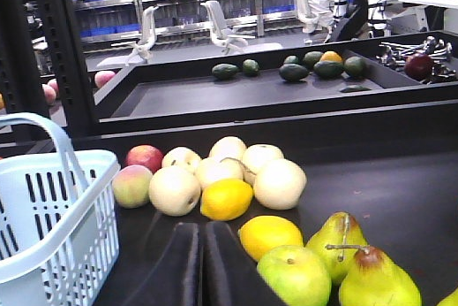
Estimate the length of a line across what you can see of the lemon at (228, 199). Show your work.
True size ~ 7.9 cm
Edges: (201, 199), (251, 199)
Size in pixels = 251 - 201 = 50 px
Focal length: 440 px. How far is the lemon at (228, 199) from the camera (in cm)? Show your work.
Distance from the camera = focal length * true size / size in pixels = 440 * 7.9 / 50 = 69.5 cm
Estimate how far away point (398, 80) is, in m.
1.198
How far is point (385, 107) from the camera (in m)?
0.905
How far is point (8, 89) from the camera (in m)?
0.975
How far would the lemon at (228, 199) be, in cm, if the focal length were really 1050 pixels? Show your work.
Distance from the camera = focal length * true size / size in pixels = 1050 * 7.9 / 50 = 165.9 cm
